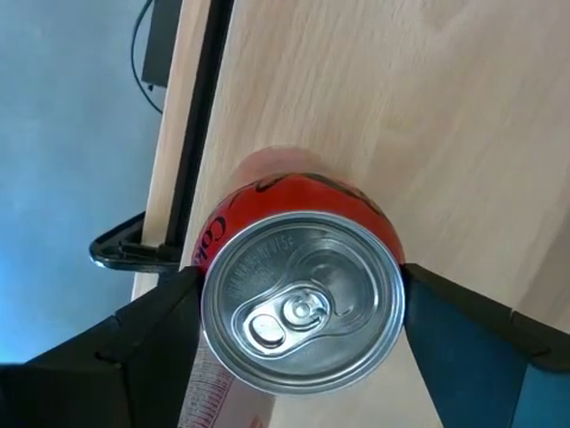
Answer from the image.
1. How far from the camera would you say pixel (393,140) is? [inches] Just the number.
8.0
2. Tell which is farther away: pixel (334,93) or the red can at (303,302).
pixel (334,93)
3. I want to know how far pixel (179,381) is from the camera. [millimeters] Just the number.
84
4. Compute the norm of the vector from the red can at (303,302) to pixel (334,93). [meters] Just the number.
0.134
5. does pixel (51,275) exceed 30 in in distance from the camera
Yes
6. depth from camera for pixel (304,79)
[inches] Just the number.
8.0
